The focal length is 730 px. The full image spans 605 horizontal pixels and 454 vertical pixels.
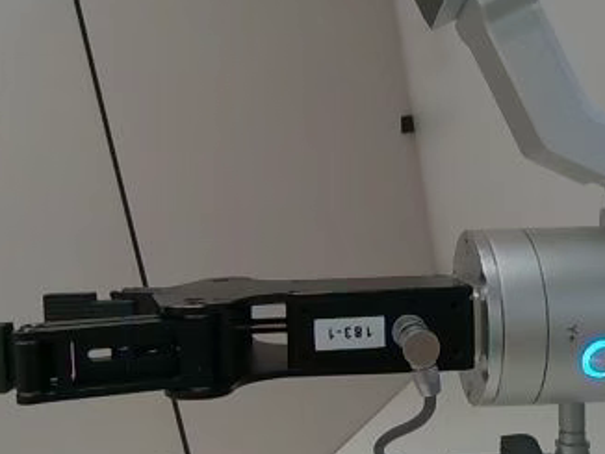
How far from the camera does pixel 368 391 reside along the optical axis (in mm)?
696

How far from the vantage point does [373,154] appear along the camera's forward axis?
731 millimetres

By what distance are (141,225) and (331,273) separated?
224 mm

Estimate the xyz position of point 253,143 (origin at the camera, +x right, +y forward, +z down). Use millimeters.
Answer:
(-38, 577, -65)

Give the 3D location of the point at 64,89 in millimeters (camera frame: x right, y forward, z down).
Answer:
(-141, 435, -81)

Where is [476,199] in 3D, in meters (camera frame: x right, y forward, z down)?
(0.183, 0.767, -0.029)

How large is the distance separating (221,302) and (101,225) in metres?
0.261

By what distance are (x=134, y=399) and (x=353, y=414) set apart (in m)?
0.266

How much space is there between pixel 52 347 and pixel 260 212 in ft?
1.262

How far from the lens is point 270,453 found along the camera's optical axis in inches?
22.37

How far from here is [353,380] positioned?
2.217 ft

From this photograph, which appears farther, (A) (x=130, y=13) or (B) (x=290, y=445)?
(B) (x=290, y=445)

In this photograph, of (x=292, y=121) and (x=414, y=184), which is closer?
(x=292, y=121)

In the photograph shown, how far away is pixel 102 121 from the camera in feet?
1.500

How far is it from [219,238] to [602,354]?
0.354m

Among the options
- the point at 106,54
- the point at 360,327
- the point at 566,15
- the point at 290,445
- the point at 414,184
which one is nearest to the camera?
the point at 360,327

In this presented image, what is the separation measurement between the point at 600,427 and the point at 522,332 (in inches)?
18.24

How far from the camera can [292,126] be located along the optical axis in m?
0.621

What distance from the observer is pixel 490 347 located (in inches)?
8.76

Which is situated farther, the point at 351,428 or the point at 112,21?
the point at 351,428

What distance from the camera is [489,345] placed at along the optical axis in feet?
0.730

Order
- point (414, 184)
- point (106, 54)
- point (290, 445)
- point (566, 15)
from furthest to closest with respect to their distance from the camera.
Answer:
point (414, 184), point (566, 15), point (290, 445), point (106, 54)

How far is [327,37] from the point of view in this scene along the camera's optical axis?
67.4cm
